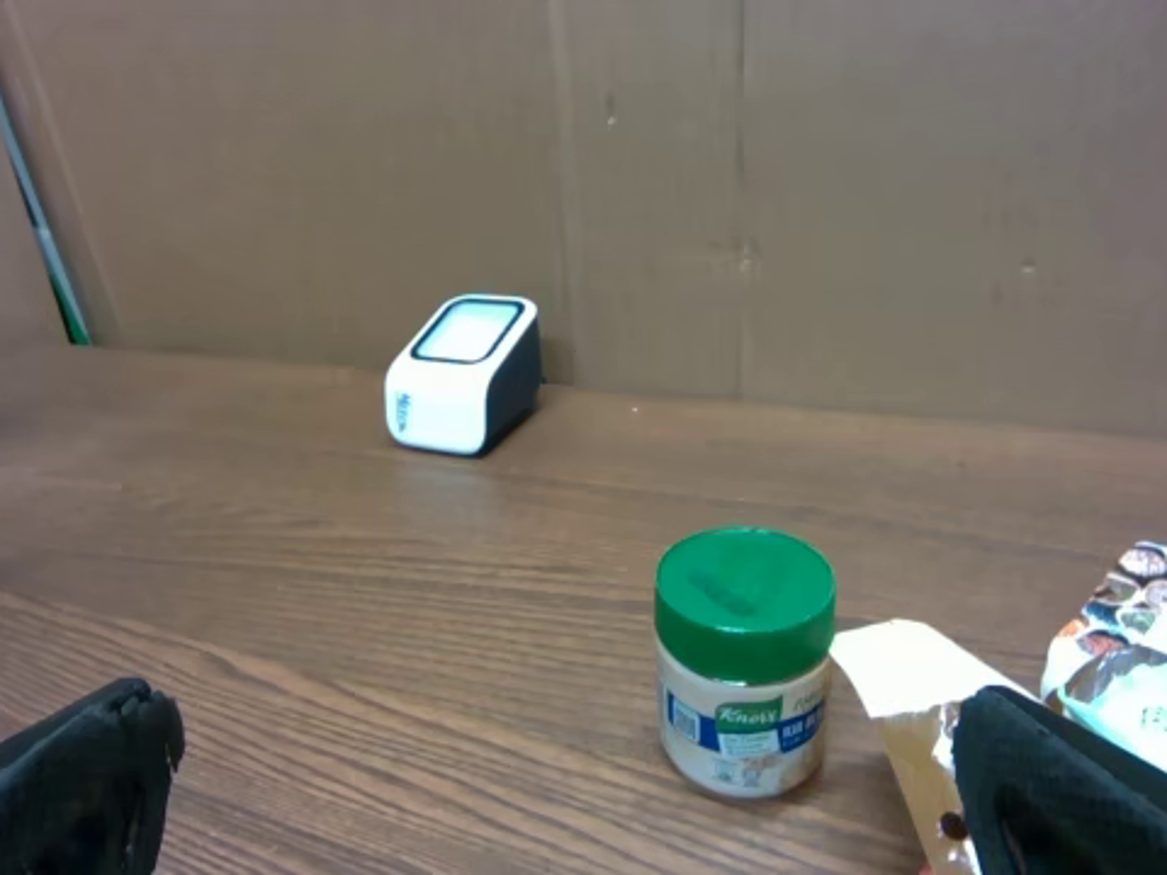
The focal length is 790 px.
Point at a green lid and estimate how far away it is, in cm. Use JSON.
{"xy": [747, 586], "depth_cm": 28.4}
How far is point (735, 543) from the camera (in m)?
0.308
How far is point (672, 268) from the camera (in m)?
0.620
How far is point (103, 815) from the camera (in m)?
0.076
